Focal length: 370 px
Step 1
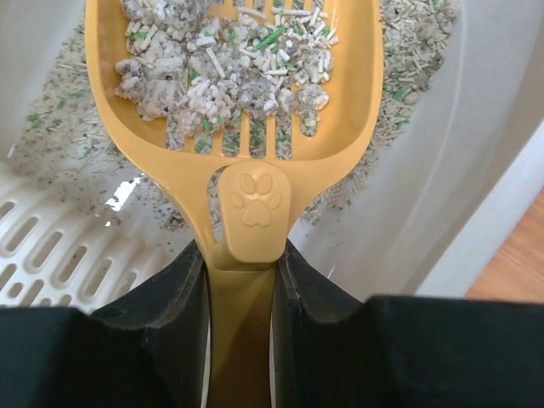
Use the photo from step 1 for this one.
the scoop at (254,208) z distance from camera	10.0 centimeters
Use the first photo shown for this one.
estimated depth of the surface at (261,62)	14.4 centimeters
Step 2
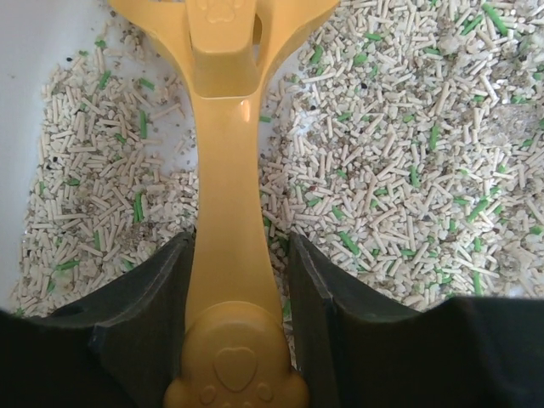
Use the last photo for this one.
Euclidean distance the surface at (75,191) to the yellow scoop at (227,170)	7.4 centimeters
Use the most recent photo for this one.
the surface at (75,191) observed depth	14.7 centimeters
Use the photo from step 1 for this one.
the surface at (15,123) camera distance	21.8 centimeters
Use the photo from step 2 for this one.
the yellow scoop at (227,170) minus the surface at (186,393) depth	2.6 centimeters
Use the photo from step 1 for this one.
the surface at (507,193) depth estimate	13.1 centimeters
